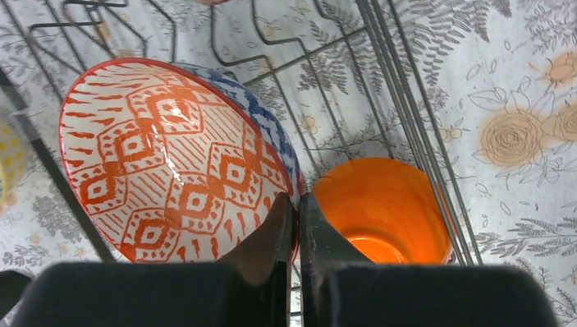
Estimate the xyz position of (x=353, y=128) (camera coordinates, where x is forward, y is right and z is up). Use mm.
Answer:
(288, 53, 29)

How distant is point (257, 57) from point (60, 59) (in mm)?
214

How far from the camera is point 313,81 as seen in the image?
0.284 m

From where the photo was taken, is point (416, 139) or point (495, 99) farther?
point (416, 139)

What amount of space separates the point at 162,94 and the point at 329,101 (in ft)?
0.516

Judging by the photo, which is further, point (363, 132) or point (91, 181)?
point (363, 132)

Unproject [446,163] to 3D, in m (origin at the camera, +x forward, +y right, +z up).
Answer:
(0.275, 0.124, 0.000)

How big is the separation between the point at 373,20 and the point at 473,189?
15.3cm

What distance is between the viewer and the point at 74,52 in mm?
348

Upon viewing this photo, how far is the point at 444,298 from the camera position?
1.25 inches

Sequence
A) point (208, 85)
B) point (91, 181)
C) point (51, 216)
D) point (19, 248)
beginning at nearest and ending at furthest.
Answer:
1. point (208, 85)
2. point (91, 181)
3. point (51, 216)
4. point (19, 248)

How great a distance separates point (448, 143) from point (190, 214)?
19.7 cm

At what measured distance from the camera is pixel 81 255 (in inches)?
18.29

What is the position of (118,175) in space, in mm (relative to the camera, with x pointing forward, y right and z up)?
(177, -84, -6)

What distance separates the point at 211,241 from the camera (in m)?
0.184

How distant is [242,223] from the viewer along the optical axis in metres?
0.178

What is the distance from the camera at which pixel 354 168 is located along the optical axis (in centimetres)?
25.9

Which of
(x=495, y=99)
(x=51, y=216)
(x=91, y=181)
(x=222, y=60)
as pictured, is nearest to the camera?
(x=91, y=181)

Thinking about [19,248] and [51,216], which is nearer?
[51,216]

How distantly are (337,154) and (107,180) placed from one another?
0.595 ft

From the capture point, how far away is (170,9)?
0.300m

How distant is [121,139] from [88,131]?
14 millimetres

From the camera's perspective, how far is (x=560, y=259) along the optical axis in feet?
0.900
